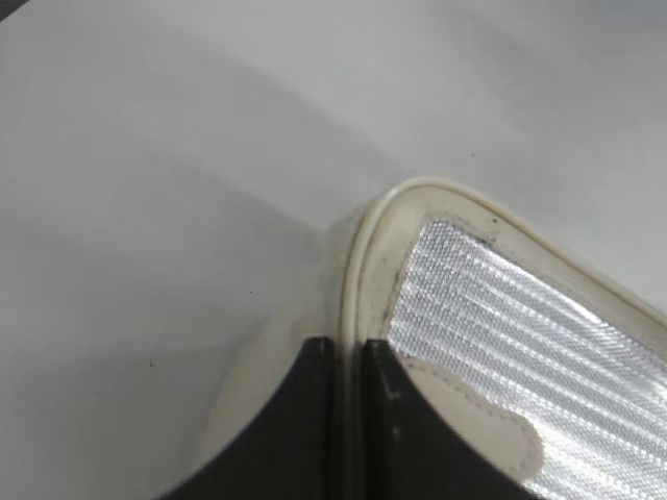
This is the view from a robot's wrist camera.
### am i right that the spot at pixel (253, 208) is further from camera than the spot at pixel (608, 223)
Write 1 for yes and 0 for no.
0

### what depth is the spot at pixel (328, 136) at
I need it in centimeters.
~30.8 cm

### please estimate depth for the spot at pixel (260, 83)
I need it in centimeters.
~30.9 cm

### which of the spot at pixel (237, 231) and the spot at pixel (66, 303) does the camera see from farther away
the spot at pixel (237, 231)

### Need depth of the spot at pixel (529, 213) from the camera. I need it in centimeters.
~33.3 cm

